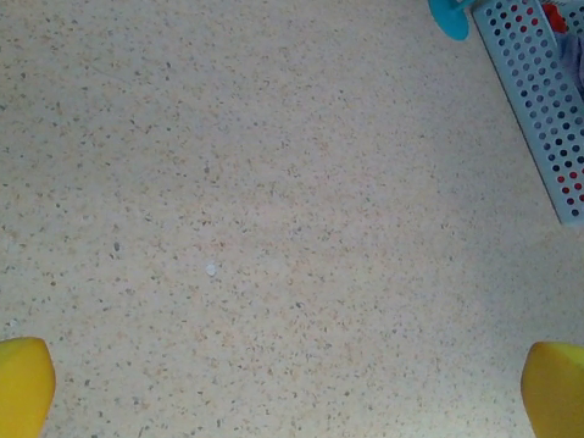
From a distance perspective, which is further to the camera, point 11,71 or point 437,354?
point 437,354

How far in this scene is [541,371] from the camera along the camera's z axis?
0.09 meters

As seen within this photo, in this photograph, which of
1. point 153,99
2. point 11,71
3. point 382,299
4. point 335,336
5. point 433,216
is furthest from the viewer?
point 433,216

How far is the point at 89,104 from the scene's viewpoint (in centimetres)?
29.9

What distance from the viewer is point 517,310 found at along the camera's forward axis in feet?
1.65

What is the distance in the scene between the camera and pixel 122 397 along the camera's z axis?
0.879 ft

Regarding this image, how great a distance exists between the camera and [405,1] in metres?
0.55

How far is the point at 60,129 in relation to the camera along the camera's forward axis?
285mm

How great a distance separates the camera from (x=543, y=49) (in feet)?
1.88

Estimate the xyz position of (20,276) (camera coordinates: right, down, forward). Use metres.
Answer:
(-0.147, 0.031, 0.254)

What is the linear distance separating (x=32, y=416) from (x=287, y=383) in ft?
0.84

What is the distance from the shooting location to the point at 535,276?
541 mm

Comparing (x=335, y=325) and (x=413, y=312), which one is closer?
(x=335, y=325)

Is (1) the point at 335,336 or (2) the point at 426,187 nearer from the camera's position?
(1) the point at 335,336

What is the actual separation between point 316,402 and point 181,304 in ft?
0.39

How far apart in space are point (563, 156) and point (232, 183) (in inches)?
17.76

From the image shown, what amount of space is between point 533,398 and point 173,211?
25.7 centimetres

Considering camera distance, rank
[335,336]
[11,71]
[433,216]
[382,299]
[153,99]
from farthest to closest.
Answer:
[433,216] → [382,299] → [335,336] → [153,99] → [11,71]

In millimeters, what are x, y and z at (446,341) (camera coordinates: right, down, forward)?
(137, 108, 430)

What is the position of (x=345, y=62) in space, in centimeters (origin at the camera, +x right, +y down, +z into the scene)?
(5.2, -15.2, 45.5)

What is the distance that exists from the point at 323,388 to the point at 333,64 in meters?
0.29

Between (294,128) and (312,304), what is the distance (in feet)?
0.47

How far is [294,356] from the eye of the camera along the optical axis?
33.7cm
